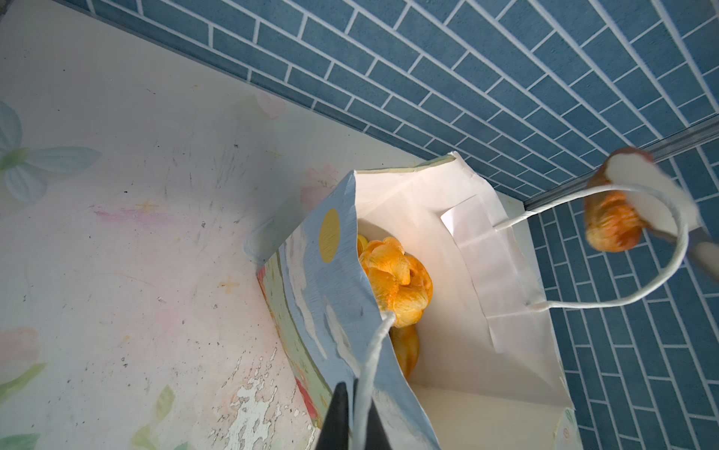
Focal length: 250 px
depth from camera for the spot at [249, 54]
Roughly 42.3 cm.
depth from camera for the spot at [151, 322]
Roughly 29.4 cm.
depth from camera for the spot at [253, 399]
Roughly 31.9 cm.
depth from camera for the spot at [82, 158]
Roughly 30.8 cm.
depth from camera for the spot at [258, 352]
Roughly 33.6 cm.
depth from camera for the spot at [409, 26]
Roughly 38.4 cm.
